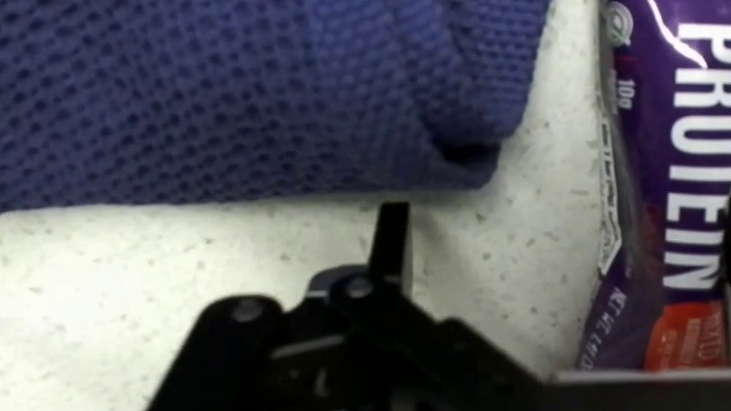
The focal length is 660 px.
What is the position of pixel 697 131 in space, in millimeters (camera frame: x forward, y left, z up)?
(128, -68, 15)

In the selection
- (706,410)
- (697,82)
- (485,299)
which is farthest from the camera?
(485,299)

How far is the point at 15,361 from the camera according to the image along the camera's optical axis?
22.2cm

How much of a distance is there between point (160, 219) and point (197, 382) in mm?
101

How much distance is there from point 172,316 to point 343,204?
6.4 cm

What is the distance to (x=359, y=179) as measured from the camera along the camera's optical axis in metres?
0.154

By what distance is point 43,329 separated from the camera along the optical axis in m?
0.215

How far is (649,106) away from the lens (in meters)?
0.131

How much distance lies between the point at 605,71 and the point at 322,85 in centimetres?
6.3

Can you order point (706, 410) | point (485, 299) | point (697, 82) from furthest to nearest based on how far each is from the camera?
point (485, 299), point (697, 82), point (706, 410)

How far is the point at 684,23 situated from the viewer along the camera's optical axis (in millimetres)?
124

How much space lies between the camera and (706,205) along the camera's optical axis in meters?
0.131

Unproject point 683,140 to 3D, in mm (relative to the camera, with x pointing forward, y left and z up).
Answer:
(129, -65, 13)

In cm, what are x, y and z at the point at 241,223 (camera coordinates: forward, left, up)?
(18.8, 3.3, -0.5)

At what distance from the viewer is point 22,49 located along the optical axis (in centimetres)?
14.9

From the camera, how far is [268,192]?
16.2 centimetres

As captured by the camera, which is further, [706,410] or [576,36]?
[576,36]

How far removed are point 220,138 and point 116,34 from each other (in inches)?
1.19

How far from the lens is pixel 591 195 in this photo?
0.549 ft

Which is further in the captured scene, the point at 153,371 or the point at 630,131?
the point at 153,371

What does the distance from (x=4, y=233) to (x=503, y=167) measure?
0.141 m
